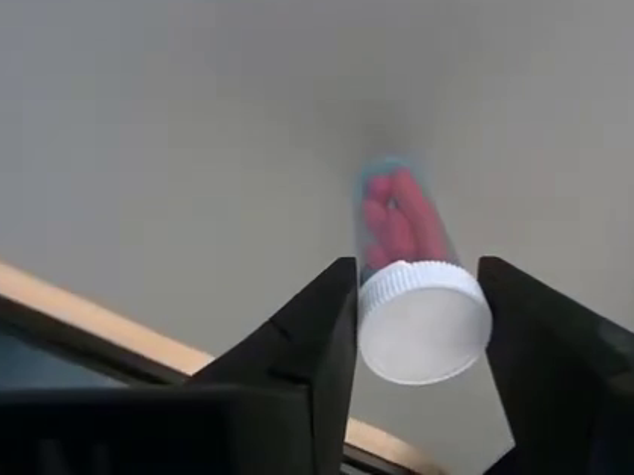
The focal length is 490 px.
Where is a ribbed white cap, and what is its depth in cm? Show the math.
Pixel: (424, 310)
Endpoints: (359, 322), (491, 322)
Size in pixels = 491 − 359 = 132 px
Physical size ≈ 2.5 cm
Depth = focal length × physical size ÷ size in pixels = 490 × 2.5 ÷ 132 = 9.3 cm
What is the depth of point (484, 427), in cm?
21.5
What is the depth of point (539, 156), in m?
0.149
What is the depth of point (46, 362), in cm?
19.3
